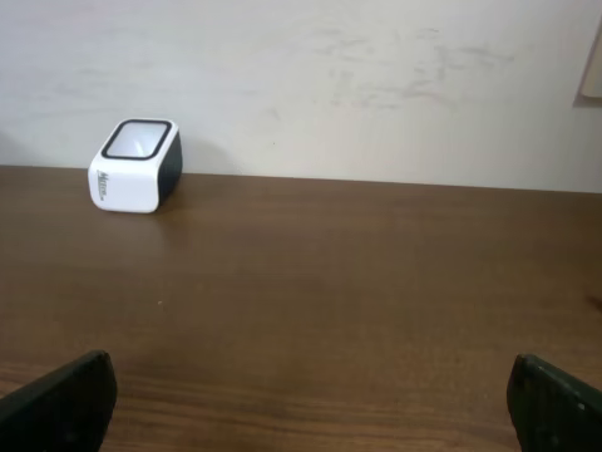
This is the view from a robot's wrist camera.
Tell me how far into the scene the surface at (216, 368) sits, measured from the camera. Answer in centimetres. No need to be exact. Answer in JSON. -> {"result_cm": 31}
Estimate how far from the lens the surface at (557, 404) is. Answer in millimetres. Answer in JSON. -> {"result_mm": 76}
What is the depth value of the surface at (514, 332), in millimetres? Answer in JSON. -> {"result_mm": 349}
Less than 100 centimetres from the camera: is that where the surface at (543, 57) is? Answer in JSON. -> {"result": true}
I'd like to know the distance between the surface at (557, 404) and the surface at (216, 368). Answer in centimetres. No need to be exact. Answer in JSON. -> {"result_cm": 27}
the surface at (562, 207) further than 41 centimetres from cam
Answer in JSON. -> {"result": true}
